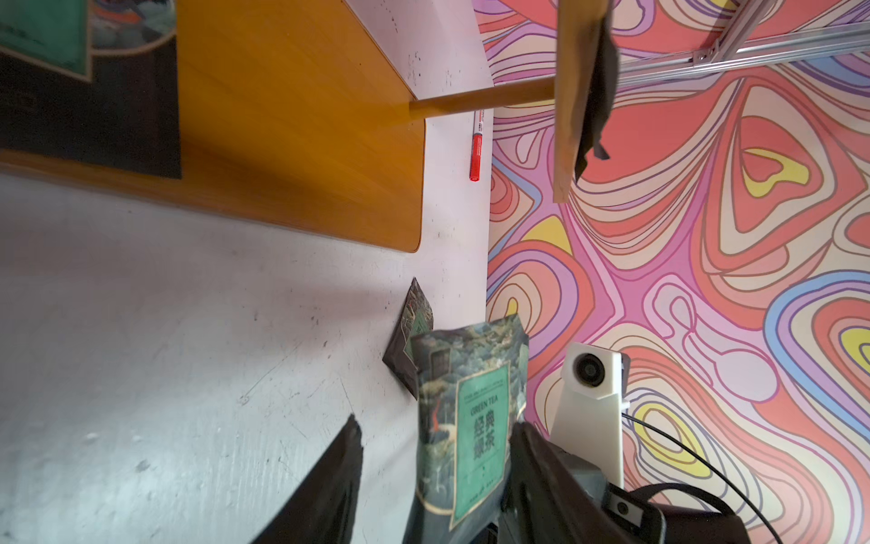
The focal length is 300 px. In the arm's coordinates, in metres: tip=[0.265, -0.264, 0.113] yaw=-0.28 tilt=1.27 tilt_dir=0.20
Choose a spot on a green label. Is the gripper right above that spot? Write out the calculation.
Green label: at (485, 390)
Going straight down, the gripper lands at: (430, 438)
Gap right in the image: about 0.025 m
Gap up in the image: about 0.007 m
Image right, in the arm's axes = (cos(yaw), sin(yaw)) = (cos(-0.28), sin(-0.28)) = (0.961, -0.276)
Image up, in the arm's axes = (-sin(yaw), cos(yaw)) = (0.276, 0.961)
Move = gap right * image right + gap up * image up = 0.025 * (0.961, -0.276) + 0.007 * (0.276, 0.961) = (0.026, 0.000) m
Target = tip + move = (0.265, -0.264) + (0.026, 0.000) = (0.291, -0.264) m
Length of the move = sqrt(0.026^2 + 0.000^2) = 0.026 m
Lined up (within 0.02 m)? 0.026 >= 0.02, so no
